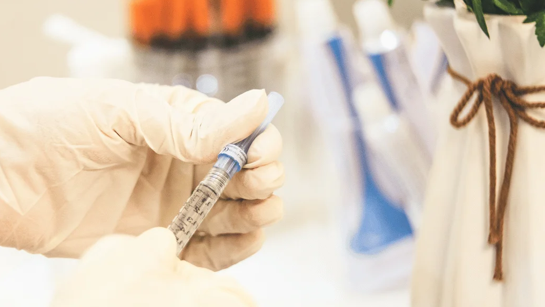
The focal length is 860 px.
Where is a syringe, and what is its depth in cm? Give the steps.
Position in the image: (217, 180)
Edges: (177, 255), (279, 94)
Size in the image = √((279 − 177)² + (255 − 94)²) = 191 px
Physical size ≈ 8.4 cm
Depth = focal length × physical size / size in the image = 860 × 8.4 / 191 = 37.8 cm
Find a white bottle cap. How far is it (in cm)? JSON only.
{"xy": [372, 18], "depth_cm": 52.3}
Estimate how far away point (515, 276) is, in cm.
40.3
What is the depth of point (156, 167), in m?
0.42
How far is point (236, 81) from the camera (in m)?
0.62
